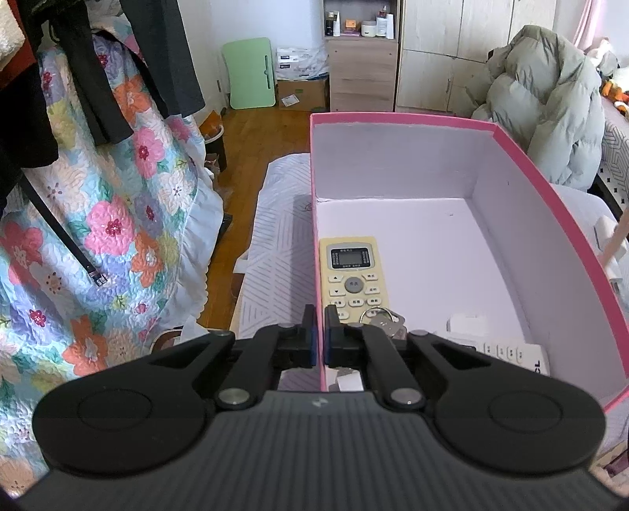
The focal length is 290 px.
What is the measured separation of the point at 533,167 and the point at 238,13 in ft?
7.392

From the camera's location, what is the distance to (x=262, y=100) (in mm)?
2133

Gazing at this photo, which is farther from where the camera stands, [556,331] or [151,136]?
[151,136]

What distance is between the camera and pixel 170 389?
0.057 meters

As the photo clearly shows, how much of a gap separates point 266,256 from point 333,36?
5.991 feet

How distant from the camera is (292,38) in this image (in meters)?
1.747

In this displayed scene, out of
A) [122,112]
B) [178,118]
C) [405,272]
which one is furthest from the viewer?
[178,118]

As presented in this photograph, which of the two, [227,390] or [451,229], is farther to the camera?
[451,229]

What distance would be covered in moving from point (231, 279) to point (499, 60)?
1436 mm

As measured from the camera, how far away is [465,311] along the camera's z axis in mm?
236

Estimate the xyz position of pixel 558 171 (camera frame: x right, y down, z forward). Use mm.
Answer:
(719, -215, 638)

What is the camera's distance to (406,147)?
0.280 m

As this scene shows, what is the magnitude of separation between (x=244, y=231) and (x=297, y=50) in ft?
4.553

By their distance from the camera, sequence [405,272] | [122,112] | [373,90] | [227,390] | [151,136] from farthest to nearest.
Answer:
[373,90]
[151,136]
[122,112]
[405,272]
[227,390]

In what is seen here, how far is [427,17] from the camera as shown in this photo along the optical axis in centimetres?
130.0

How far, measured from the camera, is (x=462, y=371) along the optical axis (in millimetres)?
64

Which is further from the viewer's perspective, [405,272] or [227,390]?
[405,272]

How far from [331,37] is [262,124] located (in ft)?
2.609

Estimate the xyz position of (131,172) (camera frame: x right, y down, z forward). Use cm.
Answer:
(-55.6, -21.2, 73.0)

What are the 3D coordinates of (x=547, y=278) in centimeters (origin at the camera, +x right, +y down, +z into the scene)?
(19.9, 3.0, 19.7)

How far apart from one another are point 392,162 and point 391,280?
0.124 m

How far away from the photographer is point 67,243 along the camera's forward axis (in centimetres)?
47.5

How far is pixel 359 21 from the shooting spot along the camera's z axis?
1533mm
